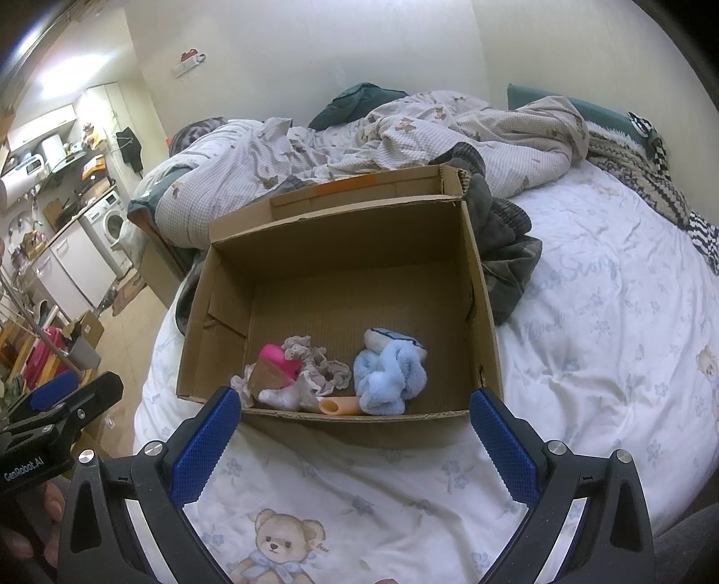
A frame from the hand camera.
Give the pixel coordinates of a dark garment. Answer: (x=503, y=242)
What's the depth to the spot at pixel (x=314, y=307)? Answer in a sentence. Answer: The spot at pixel (x=314, y=307) appears at a camera distance of 34.1 centimeters.
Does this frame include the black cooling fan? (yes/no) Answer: No.
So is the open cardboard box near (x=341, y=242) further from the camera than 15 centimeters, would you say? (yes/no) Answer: Yes.
